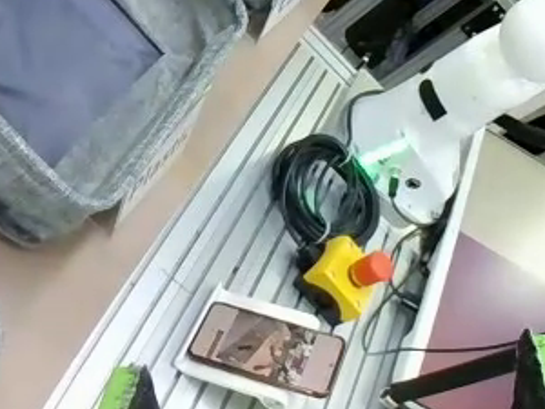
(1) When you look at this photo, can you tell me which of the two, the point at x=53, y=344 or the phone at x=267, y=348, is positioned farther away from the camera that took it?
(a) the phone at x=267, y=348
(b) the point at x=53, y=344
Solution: a
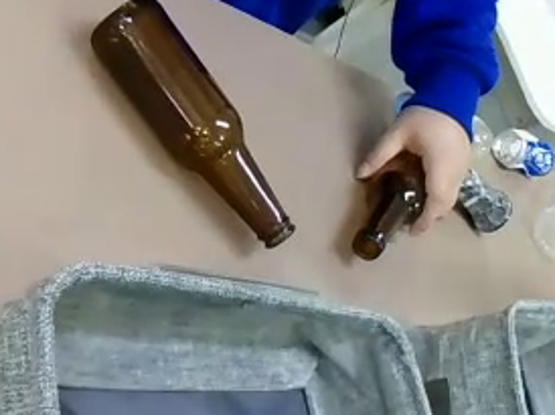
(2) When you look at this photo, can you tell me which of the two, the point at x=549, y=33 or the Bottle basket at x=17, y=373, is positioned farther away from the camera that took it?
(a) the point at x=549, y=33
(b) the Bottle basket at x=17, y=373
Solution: a
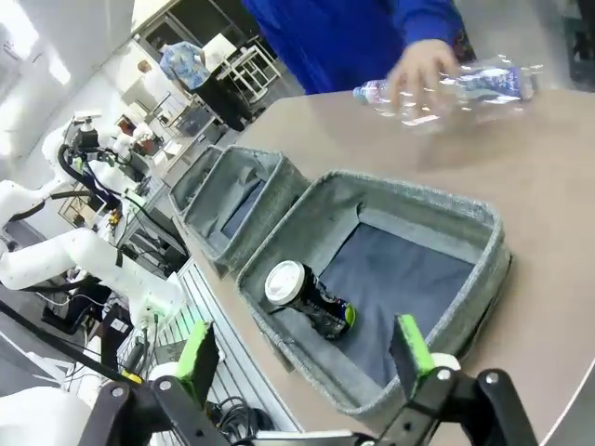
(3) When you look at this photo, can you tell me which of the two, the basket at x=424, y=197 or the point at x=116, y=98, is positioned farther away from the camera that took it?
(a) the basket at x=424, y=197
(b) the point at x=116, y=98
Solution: b
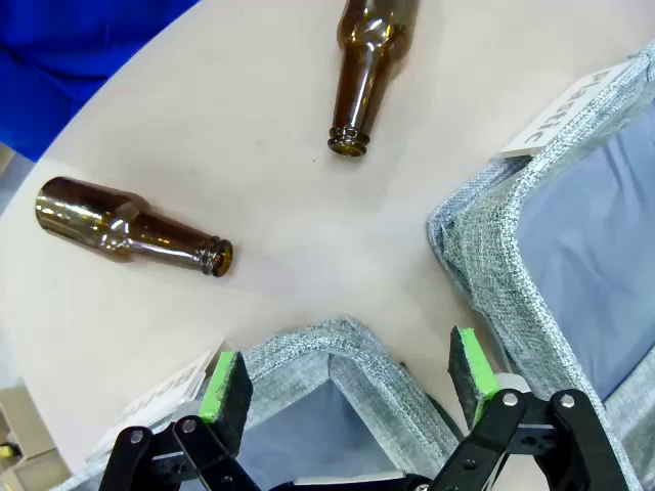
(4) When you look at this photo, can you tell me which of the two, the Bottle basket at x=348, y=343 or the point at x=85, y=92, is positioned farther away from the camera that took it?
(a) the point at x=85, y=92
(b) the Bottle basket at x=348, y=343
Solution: a
